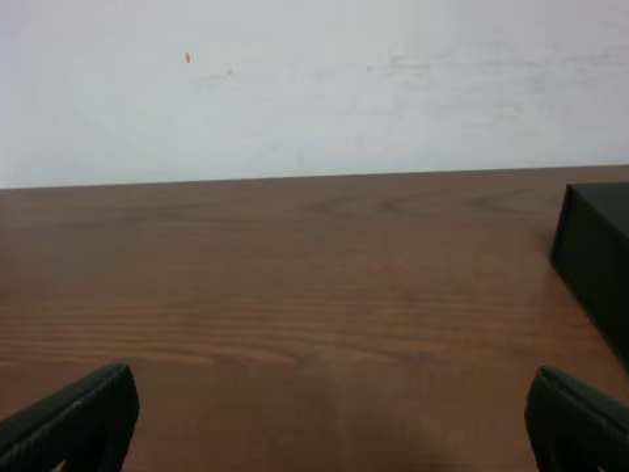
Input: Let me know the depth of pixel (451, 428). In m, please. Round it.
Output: 0.27 m
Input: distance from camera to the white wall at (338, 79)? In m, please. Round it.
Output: 0.56 m
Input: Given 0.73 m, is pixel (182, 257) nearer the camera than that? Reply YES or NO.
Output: YES
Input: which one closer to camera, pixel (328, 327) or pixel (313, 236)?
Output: Pixel (328, 327)
